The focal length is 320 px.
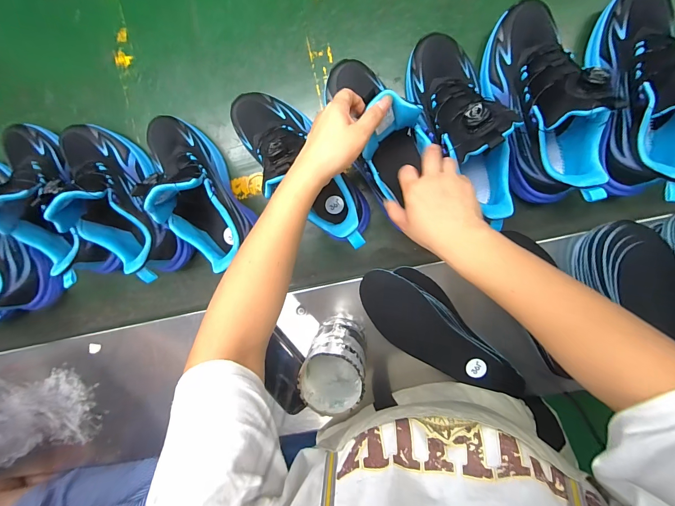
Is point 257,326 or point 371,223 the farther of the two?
point 371,223

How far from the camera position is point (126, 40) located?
1.609ft

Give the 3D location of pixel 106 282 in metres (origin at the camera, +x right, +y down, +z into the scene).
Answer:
(-0.395, 0.051, 0.546)

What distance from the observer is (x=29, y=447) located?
1.835 ft

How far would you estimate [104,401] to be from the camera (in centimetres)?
55.4

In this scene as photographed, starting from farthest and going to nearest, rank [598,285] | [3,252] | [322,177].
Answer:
[3,252] → [598,285] → [322,177]

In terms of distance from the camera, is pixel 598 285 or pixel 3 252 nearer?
pixel 598 285

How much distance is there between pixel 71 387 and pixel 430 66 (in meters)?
0.761

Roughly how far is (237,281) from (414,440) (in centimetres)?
19.5

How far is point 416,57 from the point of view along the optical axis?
16.52 inches

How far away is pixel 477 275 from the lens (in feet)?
0.926

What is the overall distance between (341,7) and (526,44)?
0.832 ft

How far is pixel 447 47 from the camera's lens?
412mm

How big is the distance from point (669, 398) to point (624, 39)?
41.9cm

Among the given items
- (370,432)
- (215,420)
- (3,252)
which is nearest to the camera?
(215,420)

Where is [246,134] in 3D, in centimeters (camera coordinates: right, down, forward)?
(-12.5, -16.2, 43.6)

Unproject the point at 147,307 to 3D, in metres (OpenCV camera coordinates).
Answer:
(-0.326, 0.094, 0.548)

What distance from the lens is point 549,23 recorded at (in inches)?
15.67

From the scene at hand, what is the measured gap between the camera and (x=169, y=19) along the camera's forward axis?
0.478m

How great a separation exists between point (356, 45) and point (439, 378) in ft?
1.656

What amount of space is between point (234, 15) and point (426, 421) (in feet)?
1.878

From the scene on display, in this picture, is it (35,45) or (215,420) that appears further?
(35,45)

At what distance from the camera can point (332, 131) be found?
12.23 inches
